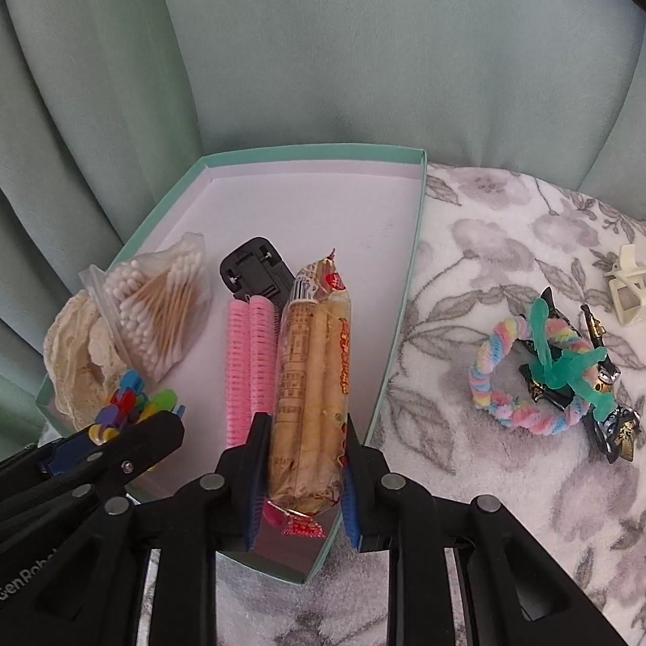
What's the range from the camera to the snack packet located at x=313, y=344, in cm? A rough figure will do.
10 cm
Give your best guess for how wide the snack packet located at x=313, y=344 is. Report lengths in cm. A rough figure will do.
2 cm
